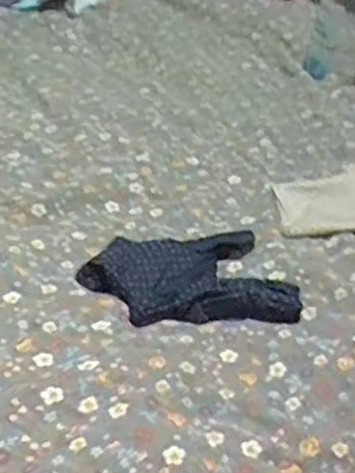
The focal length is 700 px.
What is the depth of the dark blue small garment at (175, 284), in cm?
54.7
